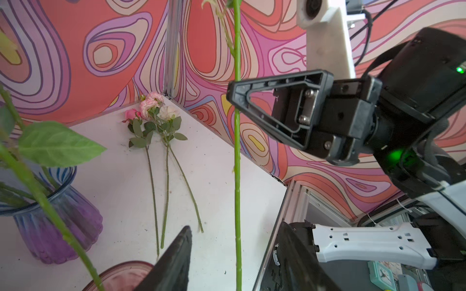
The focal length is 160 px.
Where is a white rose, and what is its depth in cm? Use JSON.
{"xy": [169, 113], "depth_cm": 65.7}
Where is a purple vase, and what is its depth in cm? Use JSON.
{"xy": [81, 216], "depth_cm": 29.7}
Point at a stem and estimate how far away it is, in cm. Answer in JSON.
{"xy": [199, 221], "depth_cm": 46.1}
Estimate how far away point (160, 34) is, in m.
0.662
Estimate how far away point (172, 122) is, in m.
0.663
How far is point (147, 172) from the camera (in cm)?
50.9
